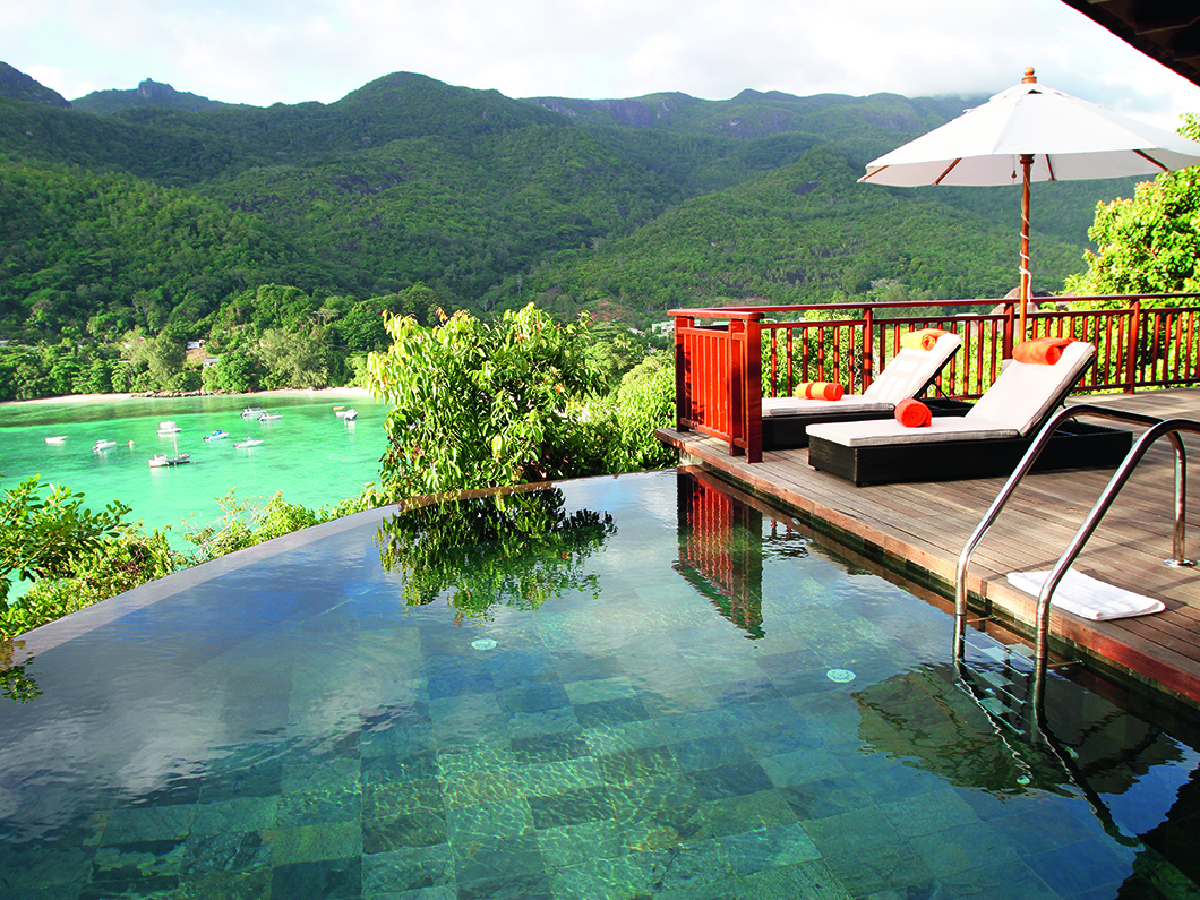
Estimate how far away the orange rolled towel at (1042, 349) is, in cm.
485.9
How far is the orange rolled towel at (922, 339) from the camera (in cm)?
596.9
